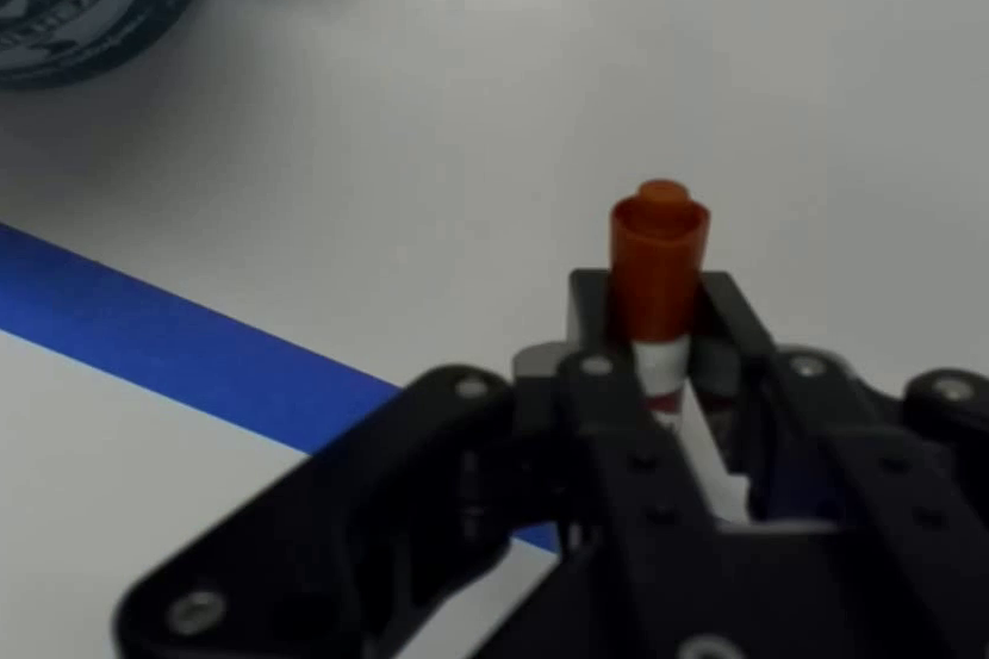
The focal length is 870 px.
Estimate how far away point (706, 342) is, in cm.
15.0
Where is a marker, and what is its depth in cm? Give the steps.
Location: (660, 222)
Opposite edges: (611, 294), (694, 306)
Span in the image = √((694 - 611)² + (306 - 294)²) = 84 px
True span ≈ 1.5 cm
Depth = focal length · true span / span in the image = 870 · 1.5 / 84 = 15.5 cm
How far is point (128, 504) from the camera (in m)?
0.216
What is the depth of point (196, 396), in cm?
21.7
